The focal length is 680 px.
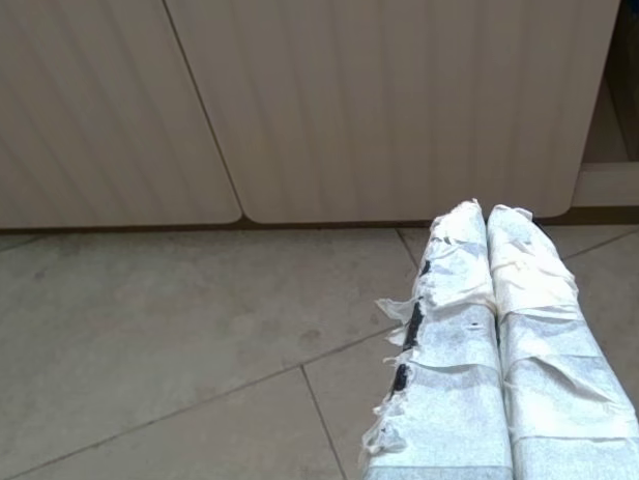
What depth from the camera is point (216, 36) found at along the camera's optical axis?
2.245ft

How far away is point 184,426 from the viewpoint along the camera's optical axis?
81.4 centimetres

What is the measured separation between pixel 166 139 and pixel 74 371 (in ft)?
1.030

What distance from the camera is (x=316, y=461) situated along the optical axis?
761 mm

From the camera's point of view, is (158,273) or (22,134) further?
(158,273)

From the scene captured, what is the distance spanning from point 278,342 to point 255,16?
1.296 feet

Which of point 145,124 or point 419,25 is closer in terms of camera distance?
point 419,25

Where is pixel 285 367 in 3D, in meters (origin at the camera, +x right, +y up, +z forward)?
(-0.039, -0.157, 0.840)

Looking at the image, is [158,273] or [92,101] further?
[158,273]

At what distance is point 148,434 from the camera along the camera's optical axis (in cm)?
81.4

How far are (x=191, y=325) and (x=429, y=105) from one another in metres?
0.416

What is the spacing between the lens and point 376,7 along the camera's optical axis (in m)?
0.638

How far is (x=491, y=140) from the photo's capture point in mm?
761

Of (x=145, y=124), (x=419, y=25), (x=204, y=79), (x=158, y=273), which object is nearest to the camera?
(x=419, y=25)

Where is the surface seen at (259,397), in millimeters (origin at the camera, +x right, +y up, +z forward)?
(-69, -189, 821)

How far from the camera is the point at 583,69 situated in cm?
66.7

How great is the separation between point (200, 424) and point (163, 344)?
12.6cm

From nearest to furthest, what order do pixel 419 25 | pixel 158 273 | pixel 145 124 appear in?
1. pixel 419 25
2. pixel 145 124
3. pixel 158 273

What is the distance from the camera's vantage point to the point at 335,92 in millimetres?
728

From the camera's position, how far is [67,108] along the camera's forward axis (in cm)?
78.3

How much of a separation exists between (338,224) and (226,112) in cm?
26.2

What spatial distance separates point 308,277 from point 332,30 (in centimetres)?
35.8

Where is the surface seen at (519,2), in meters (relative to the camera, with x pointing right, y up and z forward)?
(0.186, 0.220, 0.616)
